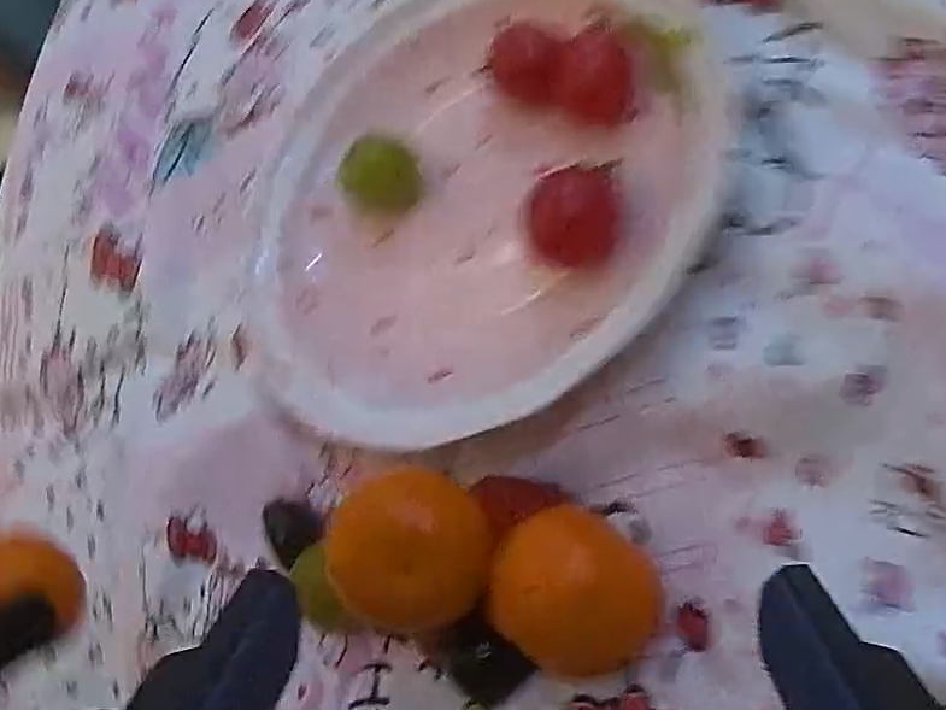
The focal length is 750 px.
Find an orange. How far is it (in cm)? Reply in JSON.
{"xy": [575, 596], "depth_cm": 16.8}
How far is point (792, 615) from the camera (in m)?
0.10
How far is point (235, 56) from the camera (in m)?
0.36
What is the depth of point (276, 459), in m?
0.26
